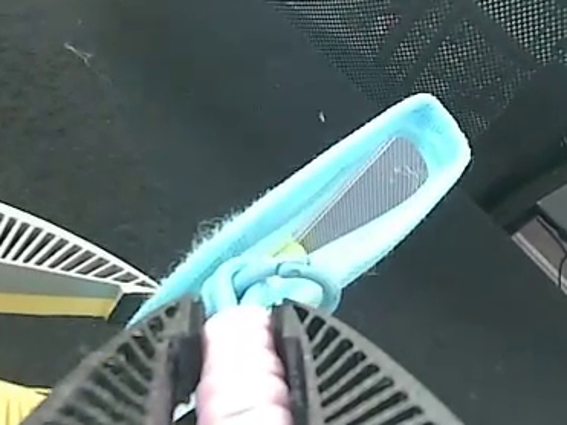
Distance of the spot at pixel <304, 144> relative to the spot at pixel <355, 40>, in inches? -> 5.7
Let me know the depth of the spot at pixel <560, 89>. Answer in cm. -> 50.0
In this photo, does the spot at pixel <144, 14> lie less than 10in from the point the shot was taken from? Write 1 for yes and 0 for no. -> 0
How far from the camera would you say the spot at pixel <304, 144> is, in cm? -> 49.4
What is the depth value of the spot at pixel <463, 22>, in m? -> 0.510
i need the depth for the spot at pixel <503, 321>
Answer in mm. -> 464
